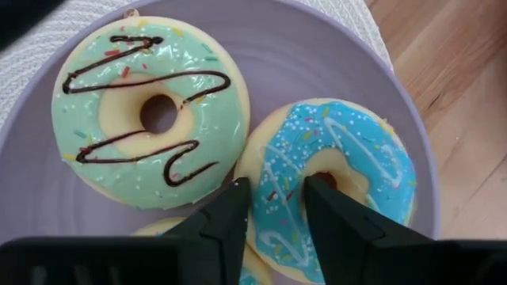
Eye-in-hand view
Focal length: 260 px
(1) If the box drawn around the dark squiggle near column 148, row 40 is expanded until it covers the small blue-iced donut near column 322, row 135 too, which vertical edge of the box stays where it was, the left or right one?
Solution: left
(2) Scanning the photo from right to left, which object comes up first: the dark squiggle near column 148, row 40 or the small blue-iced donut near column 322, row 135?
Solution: the small blue-iced donut
